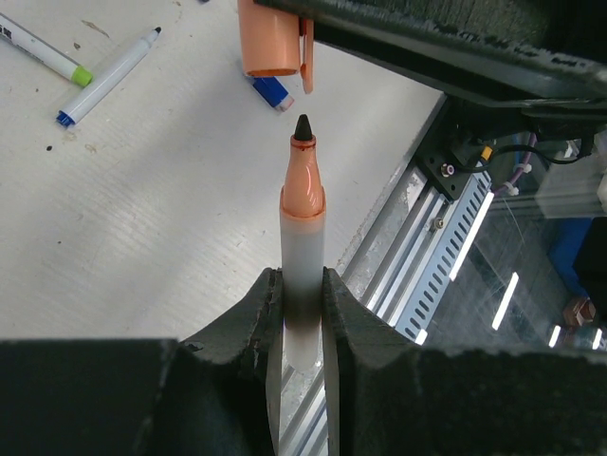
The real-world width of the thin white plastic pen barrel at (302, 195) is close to 1.3 centimeters.
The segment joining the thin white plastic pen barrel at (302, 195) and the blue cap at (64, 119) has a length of 17.7 centimeters.
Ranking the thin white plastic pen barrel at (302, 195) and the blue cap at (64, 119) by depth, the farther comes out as the blue cap.
